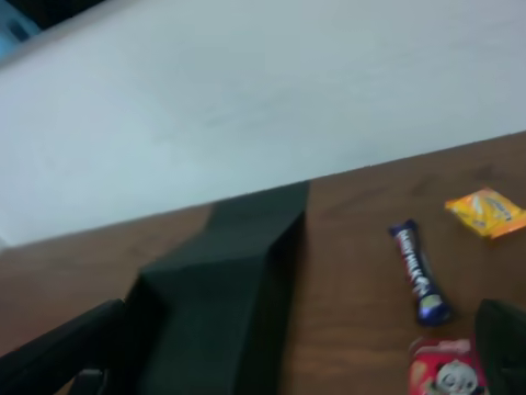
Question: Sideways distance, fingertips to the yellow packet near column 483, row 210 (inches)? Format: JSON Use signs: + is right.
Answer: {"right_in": 8.6}

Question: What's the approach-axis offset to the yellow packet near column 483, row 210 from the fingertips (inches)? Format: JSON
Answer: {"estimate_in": 11.9}

